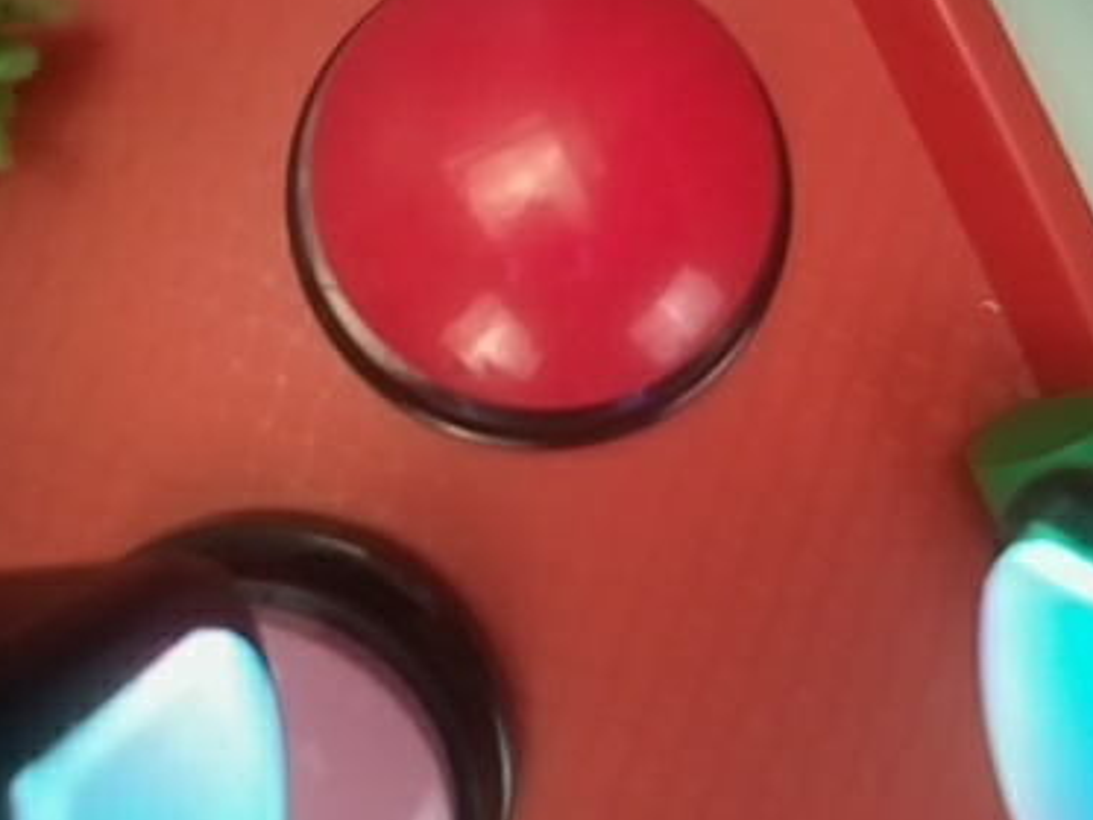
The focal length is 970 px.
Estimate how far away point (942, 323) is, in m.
0.188
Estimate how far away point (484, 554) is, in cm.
17.9
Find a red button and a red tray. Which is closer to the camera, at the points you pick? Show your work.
Red button: at (543, 206), depth ≈ 14.7 cm
Red tray: at (80, 361), depth ≈ 17.3 cm
Depths: 14.7 < 17.3
Closer: red button
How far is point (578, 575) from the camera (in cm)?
18.0
